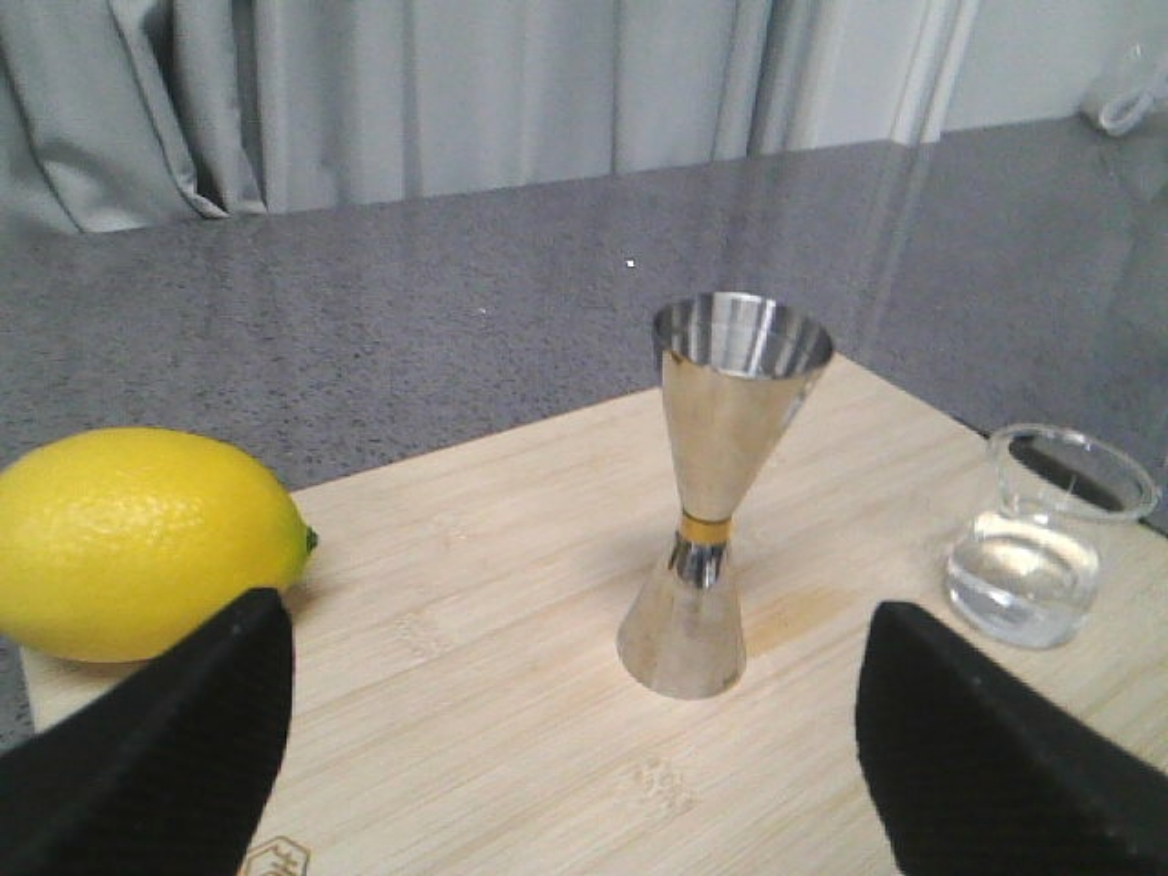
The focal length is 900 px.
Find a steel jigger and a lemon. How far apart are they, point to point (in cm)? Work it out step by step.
Steel jigger: at (740, 356), depth ≈ 24.4 cm
Lemon: at (135, 530), depth ≈ 23.9 cm
Gap in the image plane ≈ 16.7 cm
Depth gap = 24.4 - 23.9 = 0.5 cm
Total distance = √(gap in the image plane² + depth gap²) = √(16.7² + 0.5²) = 16.7 cm
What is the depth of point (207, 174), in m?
0.593
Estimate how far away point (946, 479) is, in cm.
38.5
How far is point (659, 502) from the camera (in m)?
0.355
